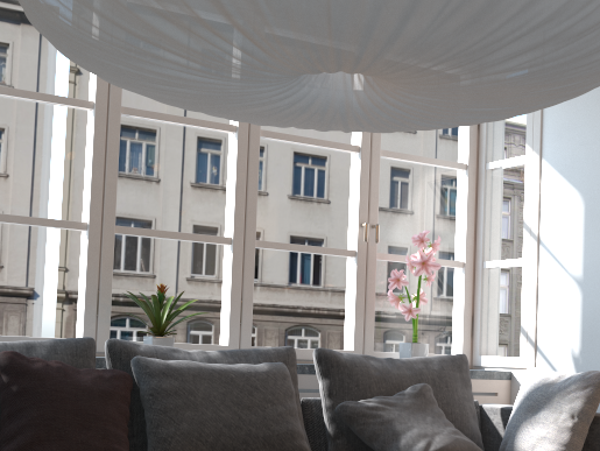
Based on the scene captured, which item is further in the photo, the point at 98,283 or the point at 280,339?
the point at 280,339

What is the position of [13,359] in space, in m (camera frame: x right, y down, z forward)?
(-0.99, 0.47, 3.59)

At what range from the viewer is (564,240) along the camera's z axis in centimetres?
496

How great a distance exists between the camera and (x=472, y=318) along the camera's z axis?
18.0 ft

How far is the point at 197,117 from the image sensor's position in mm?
55538

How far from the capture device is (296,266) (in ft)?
178

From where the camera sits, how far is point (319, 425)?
14.1 feet

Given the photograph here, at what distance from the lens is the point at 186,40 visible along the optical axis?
2102mm

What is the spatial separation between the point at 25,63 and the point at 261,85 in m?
57.8

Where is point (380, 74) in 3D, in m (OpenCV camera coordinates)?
(0.17, -0.32, 2.22)

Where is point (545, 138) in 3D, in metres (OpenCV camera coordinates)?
(1.23, -0.44, 5.16)

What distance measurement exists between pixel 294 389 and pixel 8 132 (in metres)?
55.7

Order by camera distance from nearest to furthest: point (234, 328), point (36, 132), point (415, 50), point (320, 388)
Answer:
point (415, 50)
point (320, 388)
point (234, 328)
point (36, 132)

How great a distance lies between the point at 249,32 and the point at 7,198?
187 feet

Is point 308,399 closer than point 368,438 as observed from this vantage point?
No

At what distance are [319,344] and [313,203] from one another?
748cm

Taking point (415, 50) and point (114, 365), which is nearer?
point (415, 50)

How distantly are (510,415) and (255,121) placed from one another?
221 centimetres

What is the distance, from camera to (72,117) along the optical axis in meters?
55.4

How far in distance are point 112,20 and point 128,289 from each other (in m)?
53.1

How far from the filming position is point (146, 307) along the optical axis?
14.3 feet

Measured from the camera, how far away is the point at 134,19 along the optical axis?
2.07 meters

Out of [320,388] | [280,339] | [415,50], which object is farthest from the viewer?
[280,339]
